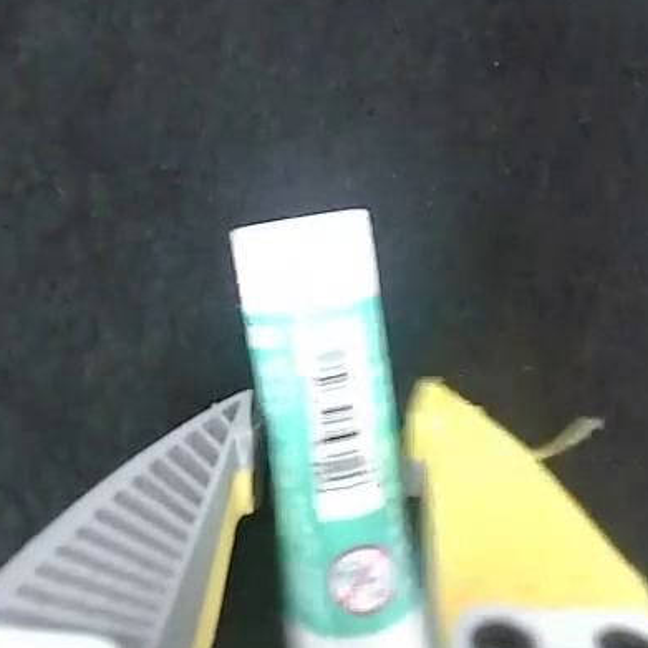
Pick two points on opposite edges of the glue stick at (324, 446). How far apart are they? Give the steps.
Physical size ≈ 2.2 cm
Endpoints: (268, 455), (396, 436)
Apparent size = √((396 - 268)² + (455 - 436)²) = 129 px
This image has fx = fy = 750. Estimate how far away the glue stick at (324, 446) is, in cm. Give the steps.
Distance from the camera = focal length · physical size / apparent size = 750 · 2.2 / 129 = 12.8 cm
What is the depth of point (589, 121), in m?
0.19
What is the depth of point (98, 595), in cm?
8.8
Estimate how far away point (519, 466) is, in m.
0.11
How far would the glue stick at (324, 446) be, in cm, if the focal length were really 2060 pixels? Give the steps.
Distance from the camera = focal length · physical size / apparent size = 2060 · 2.2 / 129 = 35.1 cm
